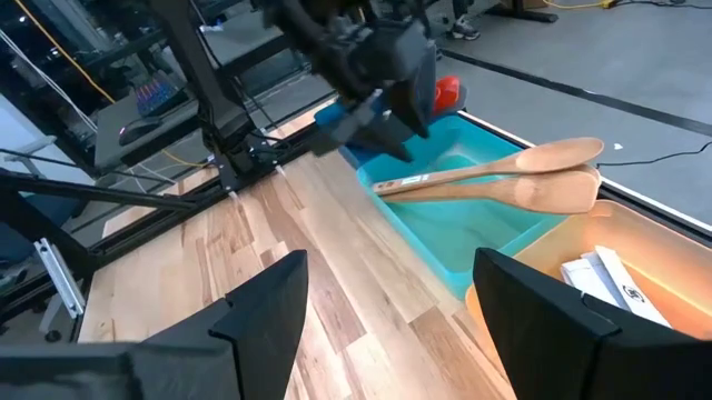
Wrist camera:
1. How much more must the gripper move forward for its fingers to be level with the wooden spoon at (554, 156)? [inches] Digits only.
11.4
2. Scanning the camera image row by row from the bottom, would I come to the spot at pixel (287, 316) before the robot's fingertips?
yes
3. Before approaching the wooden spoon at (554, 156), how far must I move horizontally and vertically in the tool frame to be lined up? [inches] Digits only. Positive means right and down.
[7.8, 1.4]
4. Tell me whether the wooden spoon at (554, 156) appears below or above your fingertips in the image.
above
